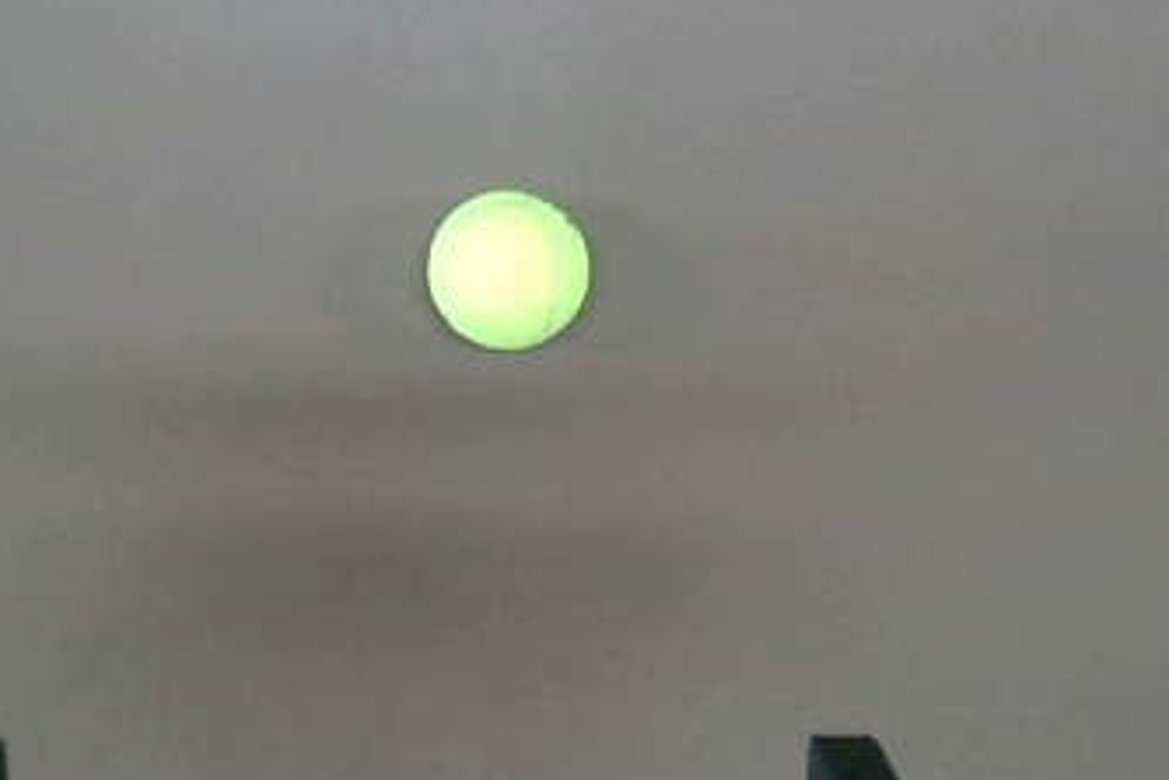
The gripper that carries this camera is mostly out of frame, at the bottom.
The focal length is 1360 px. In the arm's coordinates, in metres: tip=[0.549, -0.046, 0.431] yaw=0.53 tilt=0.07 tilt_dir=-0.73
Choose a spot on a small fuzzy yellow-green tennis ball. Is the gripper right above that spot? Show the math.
Small fuzzy yellow-green tennis ball: pixel (505, 267)
Where the gripper would land: (451, 253)
Offset right in the picture ≈ 0.021 m
Offset up in the picture ≈ -0.005 m
Picture right, in the arm's axes = (cos(yaw), sin(yaw)) = (cos(0.53), sin(0.53)) = (0.863, 0.506)
Picture up, in the arm's axes = (-sin(yaw), cos(yaw)) = (-0.506, 0.863)
Move = offset right × picture right + offset up × picture up = 0.021 × (0.863, 0.506) + (-0.005) × (-0.506, 0.863) = (0.021, 0.006) m
Target = tip + move = (0.549, -0.046) + (0.021, 0.006) = (0.570, -0.040) m
Length of the move = √(0.021² + 0.006²) = 0.022 m
Lined up (within 0.02 m)? 0.022 ≥ 0.02, so no
